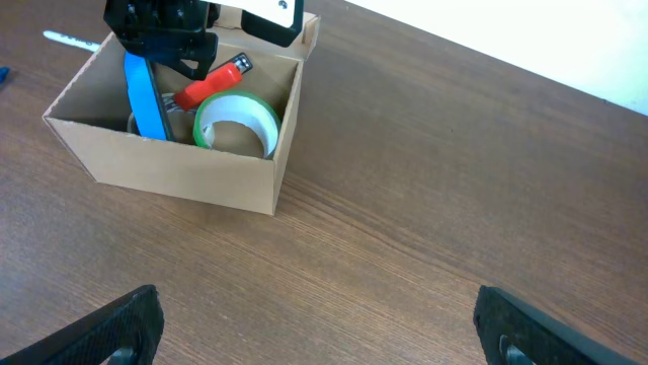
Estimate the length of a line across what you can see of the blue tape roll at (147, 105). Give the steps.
Real span ≈ 2.6 cm
Opposite edges: (129, 101), (157, 93)
Span in the image = √((157 − 129)² + (101 − 93)²) = 29 px
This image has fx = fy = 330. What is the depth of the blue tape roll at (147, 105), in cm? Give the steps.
Depth = focal length × real span / span in the image = 330 × 2.6 / 29 = 29.6 cm
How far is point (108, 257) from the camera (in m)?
0.31
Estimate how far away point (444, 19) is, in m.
0.56
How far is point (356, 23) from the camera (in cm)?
56.8
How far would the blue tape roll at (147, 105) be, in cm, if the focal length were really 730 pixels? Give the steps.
Depth = focal length × real span / span in the image = 730 × 2.6 / 29 = 65.4 cm
